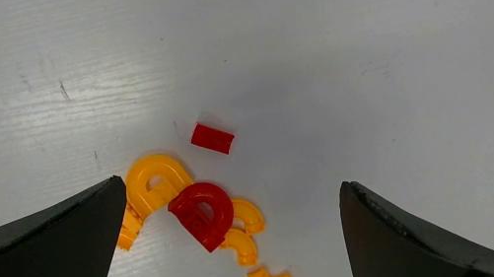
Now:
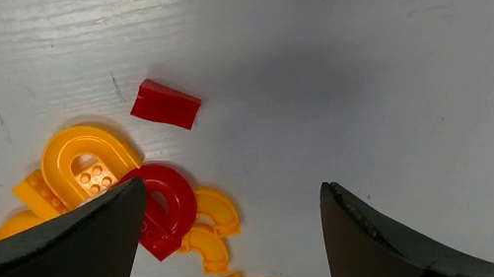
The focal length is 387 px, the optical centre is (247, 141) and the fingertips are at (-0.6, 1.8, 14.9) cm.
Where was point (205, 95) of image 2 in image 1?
[236, 131]
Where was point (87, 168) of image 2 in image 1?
[156, 186]
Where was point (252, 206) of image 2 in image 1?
[273, 211]
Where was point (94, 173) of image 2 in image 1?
[161, 190]
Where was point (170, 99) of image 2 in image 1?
[213, 134]
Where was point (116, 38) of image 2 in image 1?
[177, 97]
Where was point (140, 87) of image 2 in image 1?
[192, 127]
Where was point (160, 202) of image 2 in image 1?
[206, 210]
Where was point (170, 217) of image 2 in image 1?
[215, 220]
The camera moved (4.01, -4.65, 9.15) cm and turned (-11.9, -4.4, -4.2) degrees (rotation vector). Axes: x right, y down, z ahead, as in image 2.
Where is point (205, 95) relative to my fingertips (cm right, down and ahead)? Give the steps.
In image 1: (236, 131)
Lens distortion: small
Without the rotation = (236, 131) rotated by (11.9, 4.4, 4.2) degrees = (270, 49)
Shift in x = 270 - 205 = 65 px
Pixels from centre = 270 - 247 = 23 px
Depth = (focal length * move right - pixels from centre * move ahead) / shift = (387 * 4.01 - 23 * 9.15) / 65 = (1551.87 - 210.45) / 65 = 1341.42 / 65 = 20.6 cm
Right of the camera = (x - centre x) * depth / focal length = (205 - 247) * 20.6 / 387 = -2.2 cm
Down from the camera = (y - centre y) * depth / focal length = (95 - 141) * 20.6 / 387 = -2.4 cm
Offset = (right, down, depth) - fingertips = (-2.2, -2.4, 20.6) - (-0.6, 1.8, 14.9) = (-1.6, -4.2, 5.7) cm
Is that point where the fingertips would close? no
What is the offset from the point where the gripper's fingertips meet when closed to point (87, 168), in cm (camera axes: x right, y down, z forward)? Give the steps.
In image 1: (156, 186)
Lens distortion: small
Without the rotation = (156, 186) rotated by (11.9, 4.4, 4.2) degrees = (187, 100)
Shift in x = 187 - 87 = 100 px
Pixels from centre = 187 - 247 = -60 px
Depth = (focal length * move right - pixels from centre * move ahead) / shift = (387 * 4.01 - (-60) * 9.15) / 100 = (1551.87 - (-549)) / 100 = 2100.87 / 100 = 21.0 cm
Right of the camera = (x - centre x) * depth / focal length = (87 - 247) * 21.0 / 387 = -8.7 cm
Down from the camera = (y - centre y) * depth / focal length = (168 - 141) * 21.0 / 387 = 1.5 cm
Offset = (right, down, depth) - fingertips = (-8.7, 1.5, 21.0) - (-0.6, 1.8, 14.9) = (-8.1, -0.3, 6.1) cm
Is that point where the fingertips would close? no
